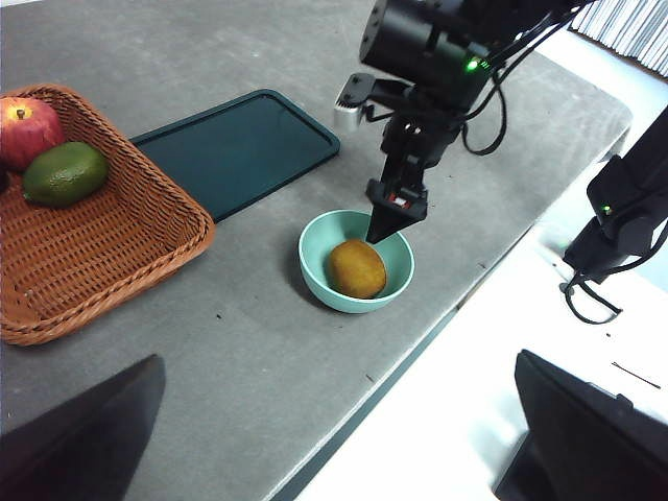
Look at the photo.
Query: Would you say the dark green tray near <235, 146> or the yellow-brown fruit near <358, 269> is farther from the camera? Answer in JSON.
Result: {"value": "dark green tray"}
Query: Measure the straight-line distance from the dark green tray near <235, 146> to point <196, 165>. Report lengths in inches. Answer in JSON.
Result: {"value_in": 2.4}
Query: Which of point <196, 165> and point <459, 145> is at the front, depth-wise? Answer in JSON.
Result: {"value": "point <196, 165>"}
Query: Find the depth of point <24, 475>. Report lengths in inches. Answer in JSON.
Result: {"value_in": 3.0}
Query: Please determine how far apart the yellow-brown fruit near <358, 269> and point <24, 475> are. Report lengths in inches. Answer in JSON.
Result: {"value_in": 16.2}
